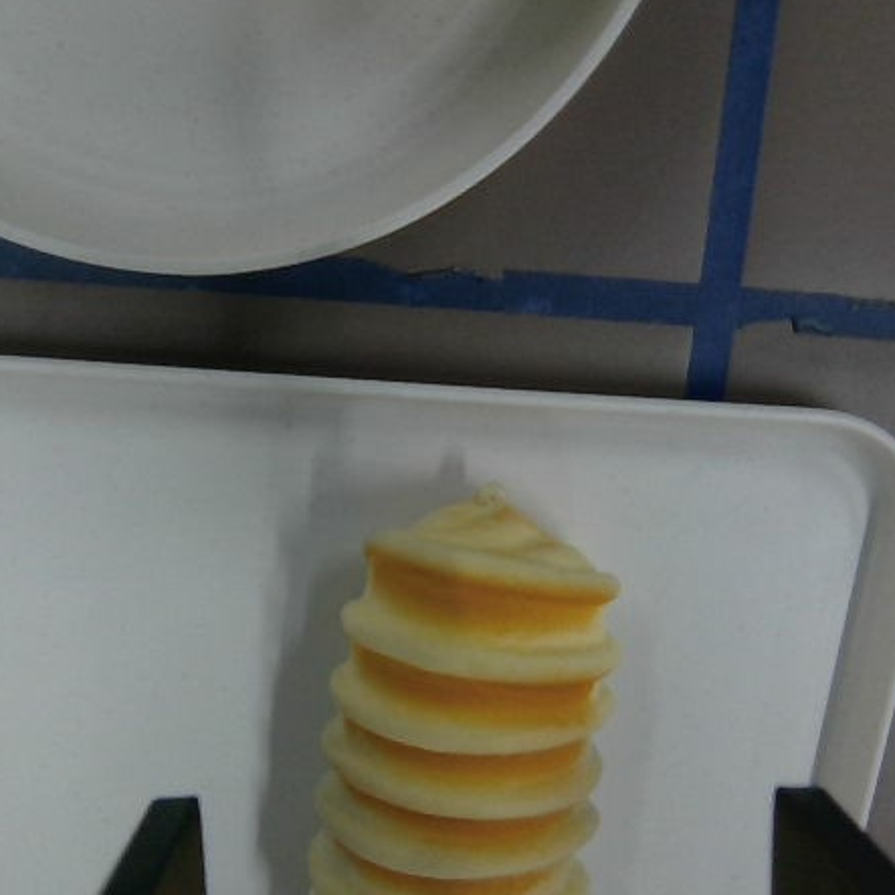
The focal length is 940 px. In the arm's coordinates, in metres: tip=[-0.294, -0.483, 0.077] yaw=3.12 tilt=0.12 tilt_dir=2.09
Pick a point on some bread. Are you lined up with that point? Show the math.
Bread: at (469, 718)
Going straight down, the gripper lands at: (459, 718)
Gap right in the picture ≈ 0.002 m
Gap up in the picture ≈ -0.001 m
Picture right, in the arm's axes = (cos(yaw), sin(yaw)) = (cos(3.12), sin(3.12)) = (-1.000, 0.022)
Picture up, in the arm's axes = (-sin(yaw), cos(yaw)) = (-0.022, -1.000)
Move = gap right × picture right + gap up × picture up = 0.002 × (-1.000, 0.022) + (-0.001) × (-0.022, -1.000) = (-0.002, 0.001) m
Goal = tip + move = (-0.294, -0.483) + (-0.002, 0.001) = (-0.296, -0.482) m
Distance to move = √((-0.002)² + 0.001²) = 0.002 m
Lined up (within 0.02 m)? 0.002 < 0.02, so yes
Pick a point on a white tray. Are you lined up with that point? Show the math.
White tray: at (5, 657)
Going straight down, the gripper lands at: (459, 718)
Gap right in the picture ≈ -0.108 m
Gap up in the picture ≈ 0.000 m
Picture right, in the arm's axes = (cos(yaw), sin(yaw)) = (cos(3.12), sin(3.12)) = (-1.000, 0.022)
Picture up, in the arm's axes = (-sin(yaw), cos(yaw)) = (-0.022, -1.000)
Move = gap right × picture right + gap up × picture up = -0.108 × (-1.000, 0.022) + 0.000 × (-0.022, -1.000) = (0.108, -0.002) m
Goal = tip + move = (-0.294, -0.483) + (0.108, -0.002) = (-0.186, -0.485) m
Distance to move = √(0.108² + (-0.002)²) = 0.108 m
Lined up (within 0.02 m)? 0.108 ≥ 0.02, so no
